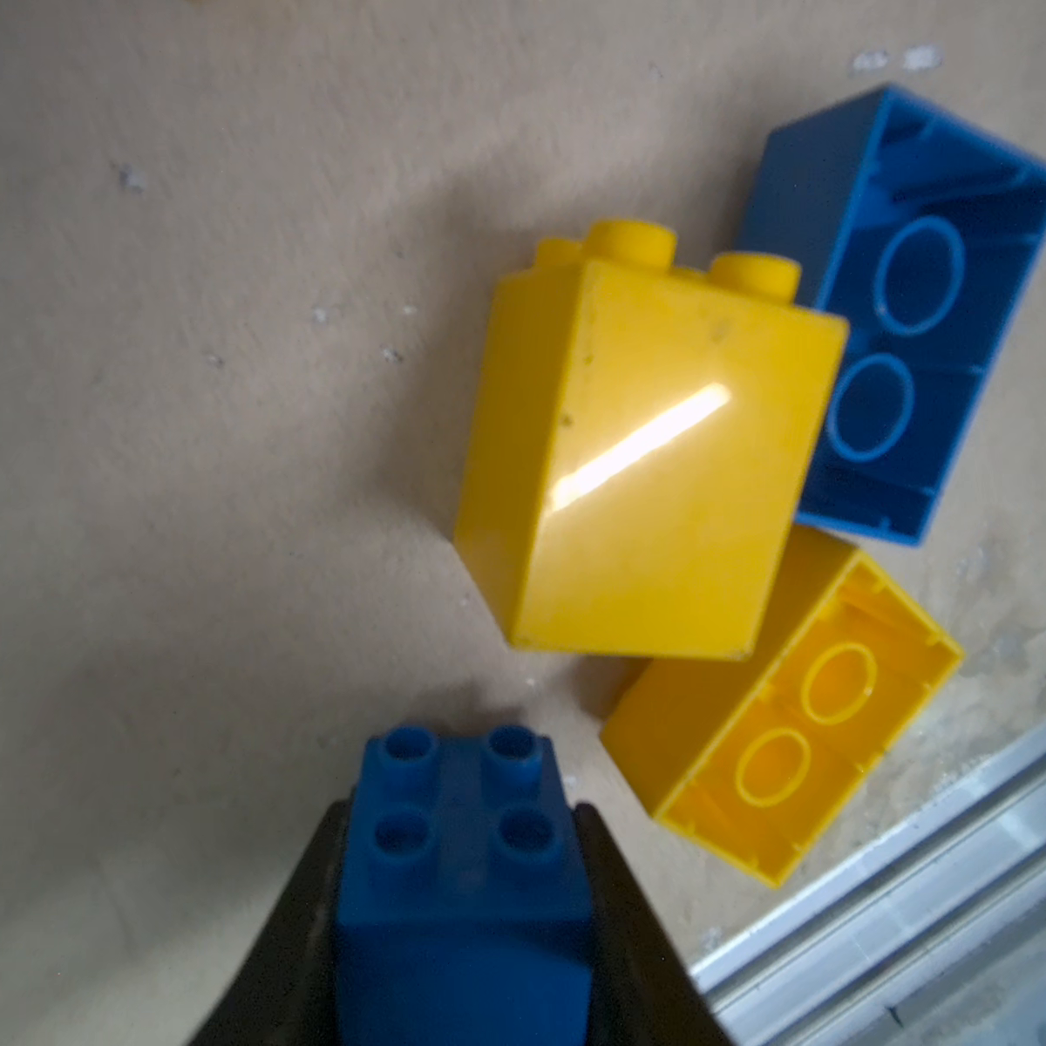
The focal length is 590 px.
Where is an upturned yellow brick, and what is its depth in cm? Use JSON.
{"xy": [786, 715], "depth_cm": 9.3}
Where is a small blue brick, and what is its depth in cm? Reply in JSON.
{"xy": [465, 925], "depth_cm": 6.7}
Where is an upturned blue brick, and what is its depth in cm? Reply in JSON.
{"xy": [913, 318], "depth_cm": 7.8}
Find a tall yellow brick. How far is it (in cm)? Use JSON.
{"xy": [642, 472], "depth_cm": 6.3}
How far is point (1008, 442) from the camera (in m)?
0.114
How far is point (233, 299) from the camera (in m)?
0.077
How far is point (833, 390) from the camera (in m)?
0.076
